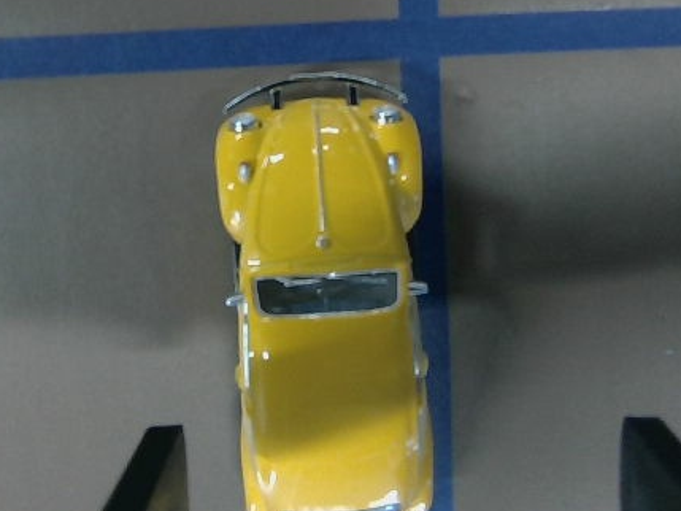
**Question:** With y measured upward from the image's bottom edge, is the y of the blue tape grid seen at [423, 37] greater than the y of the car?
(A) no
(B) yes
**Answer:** (B) yes

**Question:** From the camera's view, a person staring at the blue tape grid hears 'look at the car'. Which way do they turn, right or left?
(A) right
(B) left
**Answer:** (B) left

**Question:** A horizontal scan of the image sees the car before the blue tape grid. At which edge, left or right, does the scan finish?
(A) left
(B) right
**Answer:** (B) right

